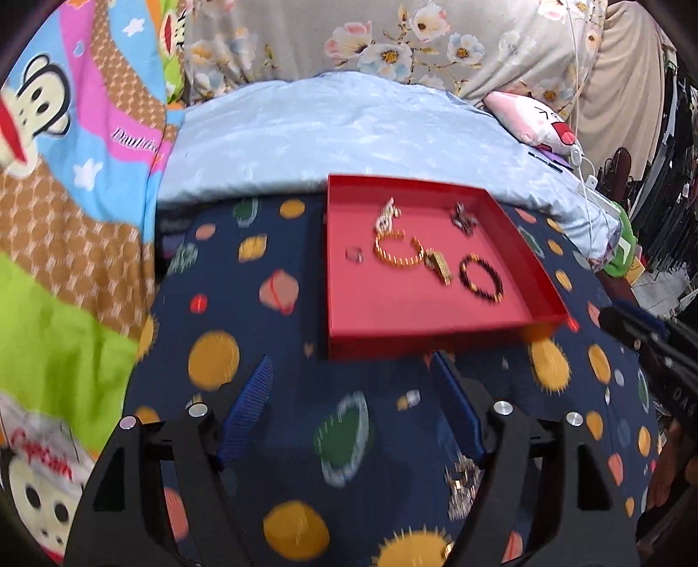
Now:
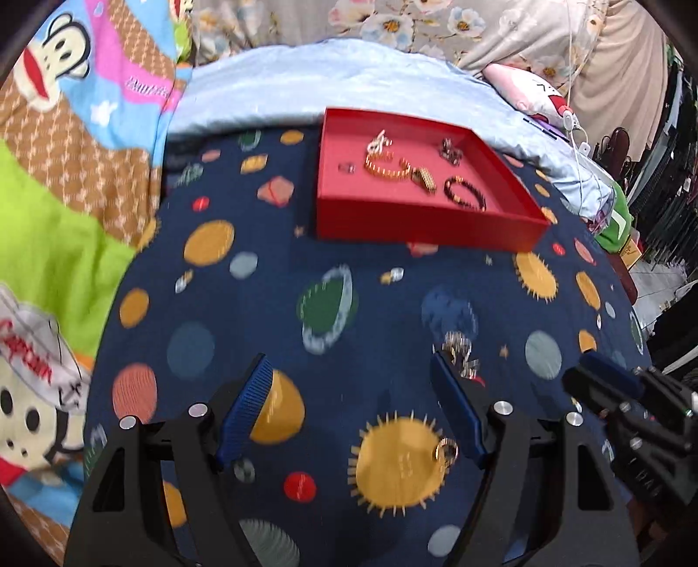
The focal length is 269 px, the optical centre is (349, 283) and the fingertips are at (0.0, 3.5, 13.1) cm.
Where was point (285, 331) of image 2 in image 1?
[304, 466]
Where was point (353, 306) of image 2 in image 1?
[370, 437]
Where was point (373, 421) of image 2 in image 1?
[390, 535]
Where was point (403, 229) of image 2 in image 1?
[420, 349]
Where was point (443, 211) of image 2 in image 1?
[461, 333]
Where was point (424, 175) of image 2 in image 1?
[439, 261]
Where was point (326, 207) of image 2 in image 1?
[339, 342]
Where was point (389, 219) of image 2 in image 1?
[406, 344]
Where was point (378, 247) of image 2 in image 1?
[393, 363]
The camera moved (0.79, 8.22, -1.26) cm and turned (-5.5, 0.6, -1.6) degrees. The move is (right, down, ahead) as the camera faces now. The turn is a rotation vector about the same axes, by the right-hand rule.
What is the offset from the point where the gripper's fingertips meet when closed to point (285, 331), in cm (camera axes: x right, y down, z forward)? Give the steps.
Match in image 1: (304, 466)
Lens distortion: too large to triangulate
Depth: about 18.5 cm
Right of the camera: about -4.6 cm
Down from the camera: about 3.4 cm
Offset = (right, down, depth) - fingertips = (-4.6, 3.4, 18.5) - (0.0, 3.5, 13.1) = (-4.6, -0.1, 5.4) cm
Between the fingers? no
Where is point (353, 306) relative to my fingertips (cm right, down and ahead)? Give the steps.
Match in image 1: (370, 437)
Lens distortion: too large to triangulate
Depth: about 20.2 cm
Right of the camera = (x - centre x) * depth / focal length = (353 - 349) * 20.2 / 269 = 0.3 cm
Down from the camera = (y - centre y) * depth / focal length = (306 - 283) * 20.2 / 269 = 1.7 cm
Offset = (right, down, depth) - fingertips = (0.3, 1.7, 20.2) - (0.0, 3.5, 13.1) = (0.3, -1.8, 7.1) cm
Between the fingers? no
